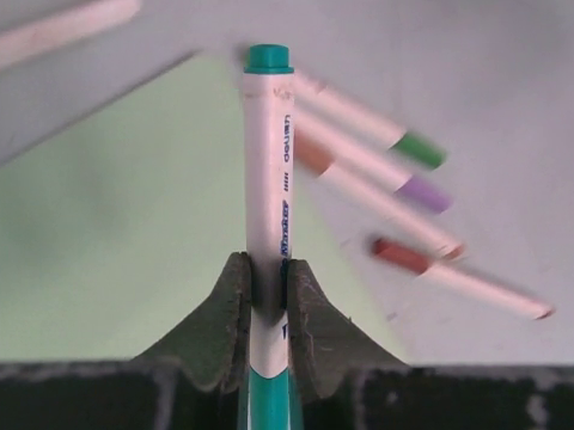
Check which of pixel column 533, row 381 and pixel column 526, row 36 is farther from the camera.
Answer: pixel column 526, row 36
Pixel column 175, row 44 is it farther from camera than pixel column 425, row 133? Reply YES or NO.
Answer: NO
depth from camera for pixel column 96, row 319
Answer: 22.3 cm
Tell me if pixel column 160, row 299 is beyond 57 cm from the camera. Reply YES or NO.
Answer: NO
What's the distance to pixel column 175, row 26 from the camera position?
Answer: 24.5 cm
Tell me how far it is between pixel column 175, row 26 and pixel column 533, row 381.
Answer: 24.4 cm
